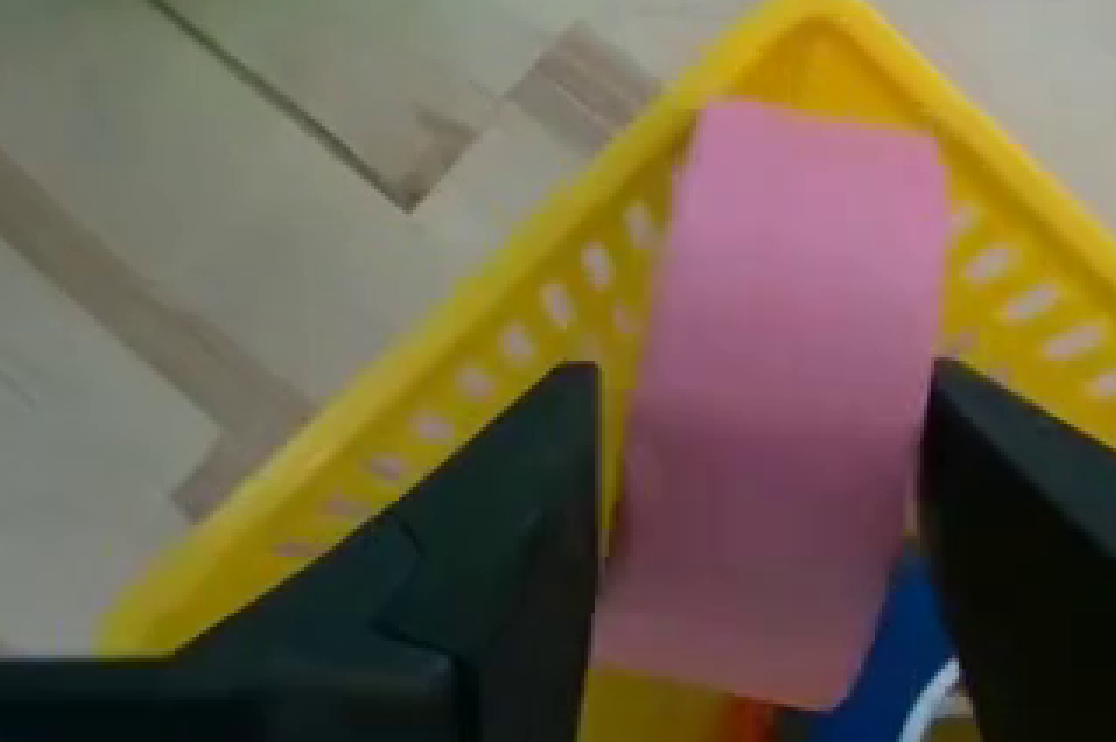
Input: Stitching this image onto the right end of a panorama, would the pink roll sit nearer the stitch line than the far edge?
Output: No
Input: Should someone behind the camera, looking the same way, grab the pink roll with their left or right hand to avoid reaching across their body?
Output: Right
